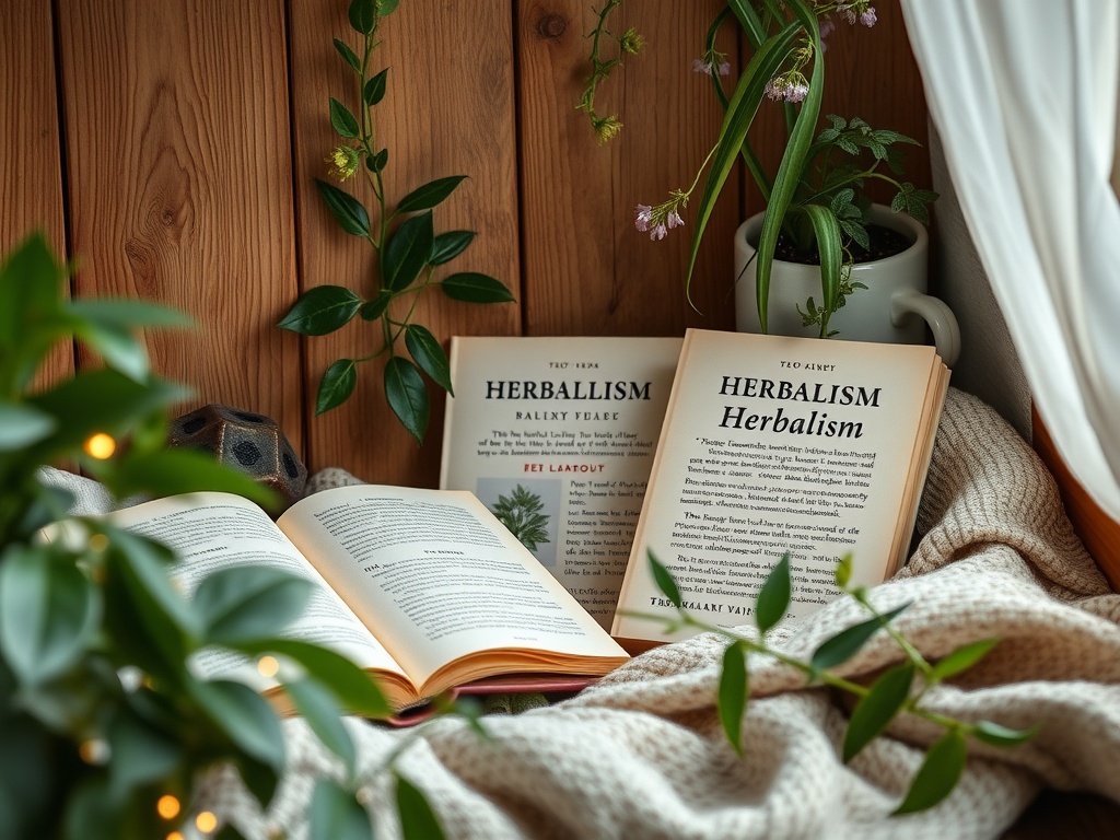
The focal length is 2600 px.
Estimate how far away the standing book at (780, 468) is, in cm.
162.7
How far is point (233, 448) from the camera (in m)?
1.68
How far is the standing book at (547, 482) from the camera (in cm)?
171.7
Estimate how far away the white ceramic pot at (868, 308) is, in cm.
166.4
